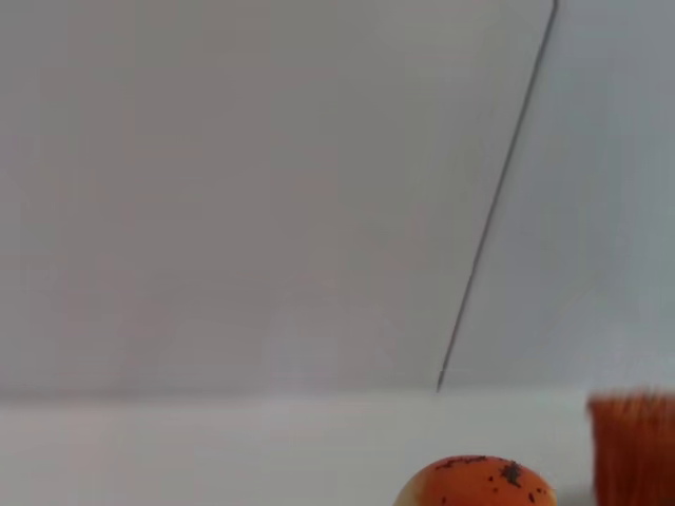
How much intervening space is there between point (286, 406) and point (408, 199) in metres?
0.189

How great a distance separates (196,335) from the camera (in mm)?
472

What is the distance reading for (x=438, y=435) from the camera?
0.510 m

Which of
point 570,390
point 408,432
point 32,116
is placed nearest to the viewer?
point 32,116

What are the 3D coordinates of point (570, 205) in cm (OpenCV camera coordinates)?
(21.4, -4.6, 57.9)

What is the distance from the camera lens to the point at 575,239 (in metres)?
0.599

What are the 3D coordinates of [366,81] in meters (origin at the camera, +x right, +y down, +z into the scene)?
(0.025, -0.121, 0.447)

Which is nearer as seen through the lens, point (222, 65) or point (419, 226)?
point (222, 65)

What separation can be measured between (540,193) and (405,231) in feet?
0.435

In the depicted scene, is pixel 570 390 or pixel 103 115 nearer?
pixel 103 115

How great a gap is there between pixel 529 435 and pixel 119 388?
33.5 centimetres

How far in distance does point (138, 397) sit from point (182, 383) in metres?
0.033

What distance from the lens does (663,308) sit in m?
0.698

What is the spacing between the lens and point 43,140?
1.245 ft

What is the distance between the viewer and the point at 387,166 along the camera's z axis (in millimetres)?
487

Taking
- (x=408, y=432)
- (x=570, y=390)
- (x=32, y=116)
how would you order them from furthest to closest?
(x=570, y=390), (x=408, y=432), (x=32, y=116)

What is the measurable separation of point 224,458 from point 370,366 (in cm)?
17.3

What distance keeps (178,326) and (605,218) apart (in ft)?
1.320

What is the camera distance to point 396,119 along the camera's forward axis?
1.554 ft

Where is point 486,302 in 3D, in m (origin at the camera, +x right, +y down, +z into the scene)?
(0.144, 0.043, 0.592)

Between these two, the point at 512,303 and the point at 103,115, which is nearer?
the point at 103,115

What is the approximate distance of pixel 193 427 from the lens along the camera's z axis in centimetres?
45.8

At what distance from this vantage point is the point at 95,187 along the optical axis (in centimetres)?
40.1
